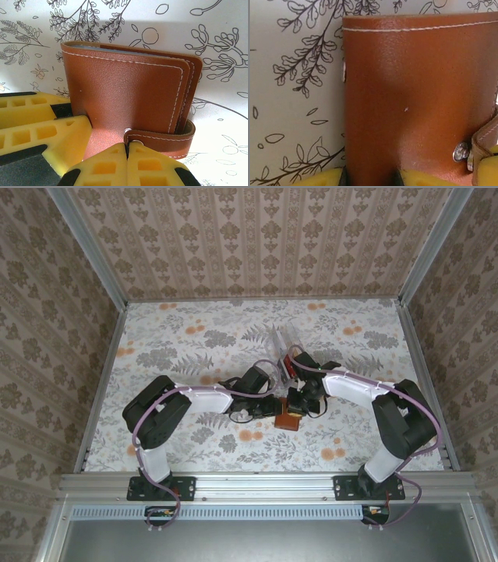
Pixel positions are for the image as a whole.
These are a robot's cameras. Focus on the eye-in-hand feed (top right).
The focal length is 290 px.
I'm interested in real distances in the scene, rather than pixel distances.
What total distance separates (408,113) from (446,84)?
18 millimetres

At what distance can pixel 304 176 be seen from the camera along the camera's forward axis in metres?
0.089

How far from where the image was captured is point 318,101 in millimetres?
86

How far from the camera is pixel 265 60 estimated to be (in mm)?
72

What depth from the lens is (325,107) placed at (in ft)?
0.288

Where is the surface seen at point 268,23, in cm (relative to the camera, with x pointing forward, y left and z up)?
(7.0, 2.6, 1.7)

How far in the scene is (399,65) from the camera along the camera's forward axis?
7.8cm

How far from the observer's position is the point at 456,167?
112 millimetres

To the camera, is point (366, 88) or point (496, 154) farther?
point (496, 154)

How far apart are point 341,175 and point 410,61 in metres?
0.039

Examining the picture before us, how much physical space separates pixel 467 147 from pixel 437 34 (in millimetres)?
51

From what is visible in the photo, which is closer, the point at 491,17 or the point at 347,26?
the point at 347,26

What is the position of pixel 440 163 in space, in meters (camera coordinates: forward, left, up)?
(0.105, -0.024, -0.025)

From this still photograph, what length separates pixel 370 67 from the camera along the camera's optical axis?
7.5 cm

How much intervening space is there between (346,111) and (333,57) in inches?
0.66

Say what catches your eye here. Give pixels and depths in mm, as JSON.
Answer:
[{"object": "leather", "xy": [423, 99], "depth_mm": 88}]

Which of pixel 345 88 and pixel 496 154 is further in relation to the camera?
pixel 496 154

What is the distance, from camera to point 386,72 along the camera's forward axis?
7.7 centimetres
